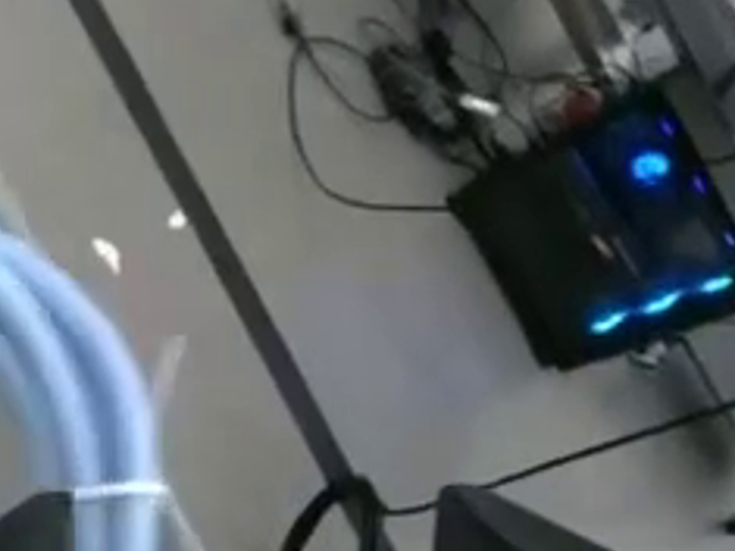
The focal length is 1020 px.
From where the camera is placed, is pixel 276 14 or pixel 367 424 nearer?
pixel 367 424

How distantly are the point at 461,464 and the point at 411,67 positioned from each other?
0.898 metres

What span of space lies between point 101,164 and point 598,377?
138.2 cm

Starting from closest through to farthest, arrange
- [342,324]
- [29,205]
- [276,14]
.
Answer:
1. [29,205]
2. [342,324]
3. [276,14]

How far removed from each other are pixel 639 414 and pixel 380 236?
2.968 ft

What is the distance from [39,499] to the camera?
0.095 metres

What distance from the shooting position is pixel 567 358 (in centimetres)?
226.1

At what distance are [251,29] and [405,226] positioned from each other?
48.5 cm

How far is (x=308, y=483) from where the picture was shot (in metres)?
1.560

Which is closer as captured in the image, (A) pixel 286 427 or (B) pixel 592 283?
(A) pixel 286 427

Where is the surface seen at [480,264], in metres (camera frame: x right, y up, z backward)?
(0.222, 0.019, -2.242)

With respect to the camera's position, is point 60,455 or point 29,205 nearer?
point 60,455

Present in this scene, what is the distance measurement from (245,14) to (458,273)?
2.201ft

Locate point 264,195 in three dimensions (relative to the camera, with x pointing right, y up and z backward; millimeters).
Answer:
(-185, 136, -1762)

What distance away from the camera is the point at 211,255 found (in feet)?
5.226

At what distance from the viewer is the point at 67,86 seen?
149.0 cm

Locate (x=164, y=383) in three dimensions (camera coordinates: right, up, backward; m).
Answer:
(-0.290, -0.153, -1.408)

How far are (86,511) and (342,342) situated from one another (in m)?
1.622

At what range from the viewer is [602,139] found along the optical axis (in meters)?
2.136

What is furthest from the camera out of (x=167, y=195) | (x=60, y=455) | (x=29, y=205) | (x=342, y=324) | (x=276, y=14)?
(x=276, y=14)

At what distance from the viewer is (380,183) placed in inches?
81.10

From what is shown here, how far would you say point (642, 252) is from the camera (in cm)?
217.1

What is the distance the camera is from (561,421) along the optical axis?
88.01 inches
